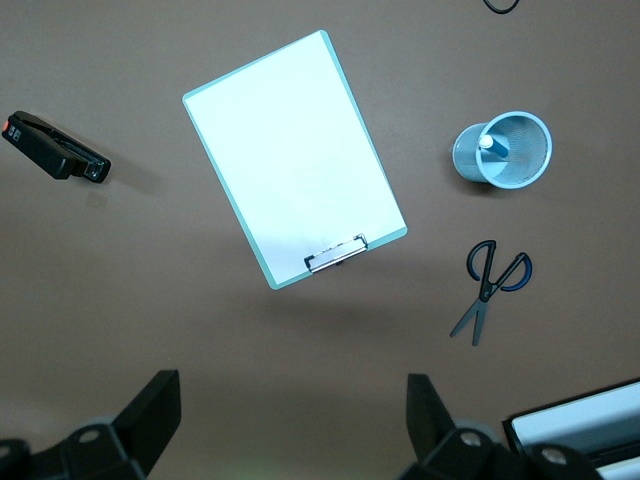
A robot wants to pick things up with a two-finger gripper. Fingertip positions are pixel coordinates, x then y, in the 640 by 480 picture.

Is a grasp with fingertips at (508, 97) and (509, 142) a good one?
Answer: Yes

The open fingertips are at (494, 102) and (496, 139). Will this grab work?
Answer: Yes

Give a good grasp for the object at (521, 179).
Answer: [[485, 115], [487, 191]]

